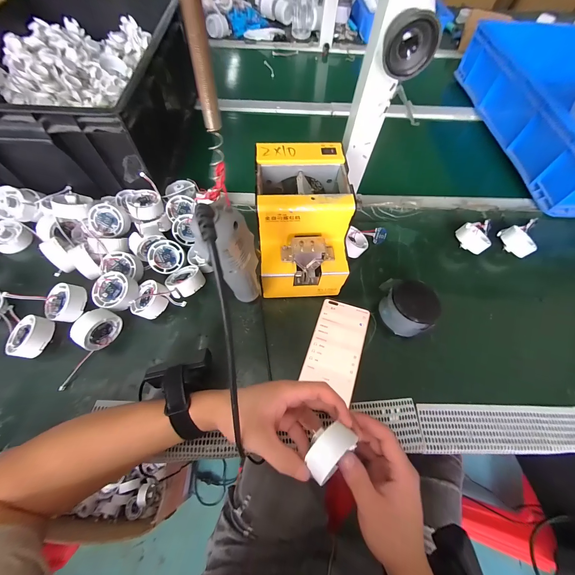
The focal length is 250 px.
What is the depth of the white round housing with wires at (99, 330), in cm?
35.4
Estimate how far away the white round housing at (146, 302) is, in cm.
37.6
